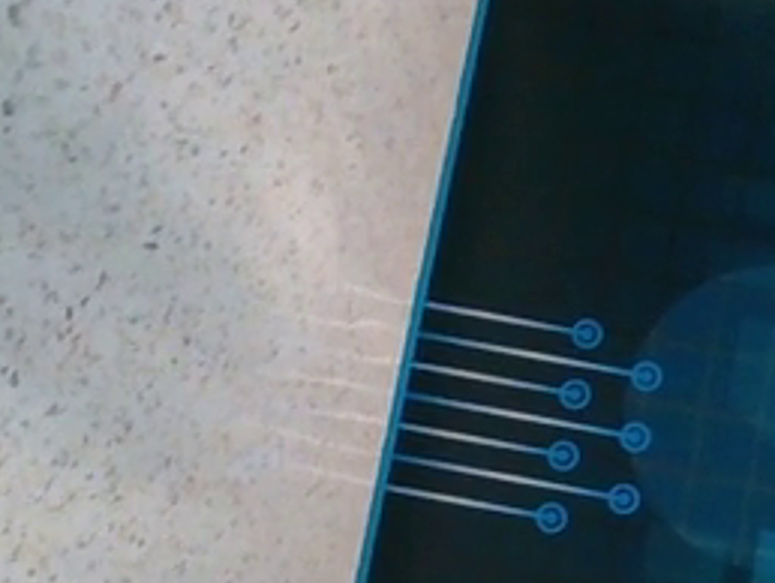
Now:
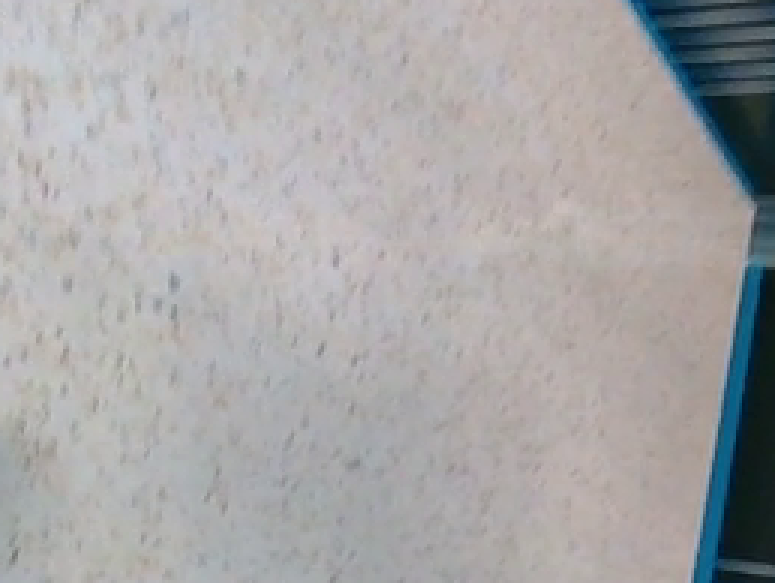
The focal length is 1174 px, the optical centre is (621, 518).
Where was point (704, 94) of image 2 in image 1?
out of view
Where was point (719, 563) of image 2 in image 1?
[431, 306]
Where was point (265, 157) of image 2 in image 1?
out of view
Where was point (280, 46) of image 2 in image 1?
out of view
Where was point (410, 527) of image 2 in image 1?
[128, 4]
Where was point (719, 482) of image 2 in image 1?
[439, 199]
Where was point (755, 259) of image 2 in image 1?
out of view
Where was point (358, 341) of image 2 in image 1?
out of view
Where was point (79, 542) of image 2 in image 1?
out of view
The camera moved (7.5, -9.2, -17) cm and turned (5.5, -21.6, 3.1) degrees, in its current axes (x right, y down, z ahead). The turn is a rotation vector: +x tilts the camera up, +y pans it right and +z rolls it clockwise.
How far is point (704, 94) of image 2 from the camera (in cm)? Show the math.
Match in image 1: out of view, so can't triangulate
Estimated depth ≈ 73.1 cm
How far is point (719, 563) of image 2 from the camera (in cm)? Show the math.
Match in image 1: (431, 306)
Lens distortion: small
Corrected for the turn = (431, 306) rotated by (-5.5, 21.6, -3.1) degrees = (871, 419)
Parallax in x = 871 - 719 = 152 px
Pixels from centre = 871 - 621 = 250 px
Depth = (focal length × move right - pixels from centre × move ahead) / parallax = (1174 × 7.5 - 250 × (-17)) / 152 = (8805 - (-4250)) / 152 = 13055 / 152 = 85.9 cm
